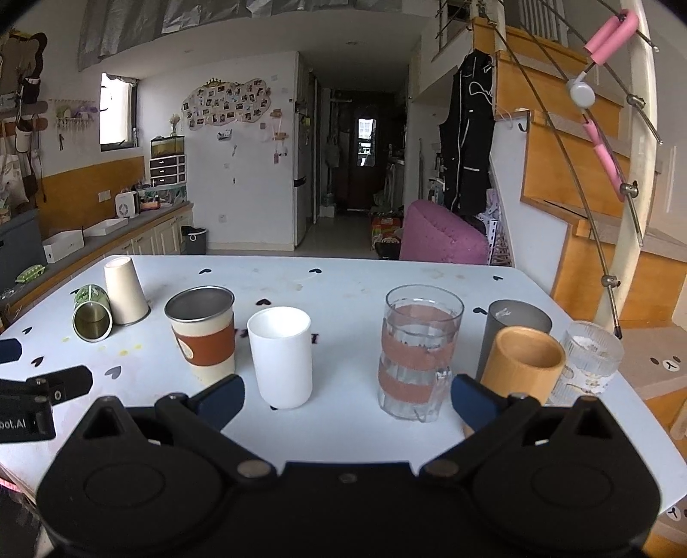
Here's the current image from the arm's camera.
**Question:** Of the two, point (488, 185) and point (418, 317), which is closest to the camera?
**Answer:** point (418, 317)

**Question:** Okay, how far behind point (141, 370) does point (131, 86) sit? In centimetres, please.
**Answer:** 168.0

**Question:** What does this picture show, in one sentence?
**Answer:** It shows a robot gripper's view of an assortment of cups on a white table inside a home with a wooden staircase.

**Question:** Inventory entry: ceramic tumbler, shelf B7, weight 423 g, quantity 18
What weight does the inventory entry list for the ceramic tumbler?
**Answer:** 423 g

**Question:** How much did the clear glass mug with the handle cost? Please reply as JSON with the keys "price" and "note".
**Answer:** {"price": null, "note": "The photo doesn't show what the mug cost, so I can't tell."}

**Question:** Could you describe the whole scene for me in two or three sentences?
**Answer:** Several cups and mugs of different colours and materials stand on a white table, with one green cup lying on its side, and dark gripper parts fill the bottom edge of the view. Behind the table is a home interior with a long counter on the left, a wall covered in a cluster of photos, and a hallway leading back. On the right, wooden stairs rise beside a railing with metal cables, near a pink padded seat.

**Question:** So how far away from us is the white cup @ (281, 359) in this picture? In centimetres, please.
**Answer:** 28.6

